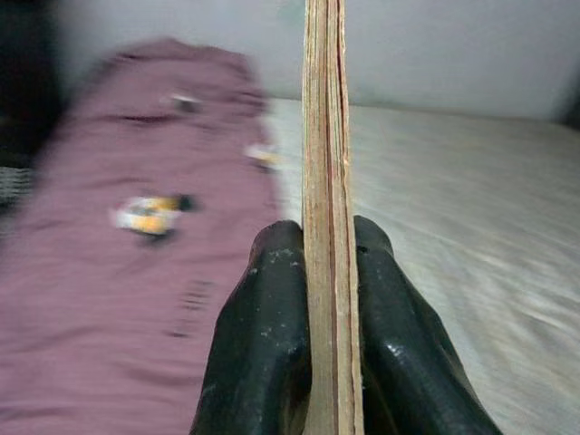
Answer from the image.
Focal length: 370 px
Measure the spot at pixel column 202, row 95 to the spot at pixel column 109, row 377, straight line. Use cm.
Approximately 77.9 centimeters.
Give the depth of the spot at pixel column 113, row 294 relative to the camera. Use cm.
Approximately 50.0 centimeters.
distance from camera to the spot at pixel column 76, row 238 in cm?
Approximately 57.6 centimeters.
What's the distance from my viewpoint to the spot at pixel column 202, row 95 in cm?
Approximately 99.5 centimeters.
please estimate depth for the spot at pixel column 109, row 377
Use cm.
Approximately 40.5 centimeters.
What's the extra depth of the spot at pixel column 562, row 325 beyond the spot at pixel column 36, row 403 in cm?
Approximately 22.6 centimeters.
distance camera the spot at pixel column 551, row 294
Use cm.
Approximately 66.2 centimeters.
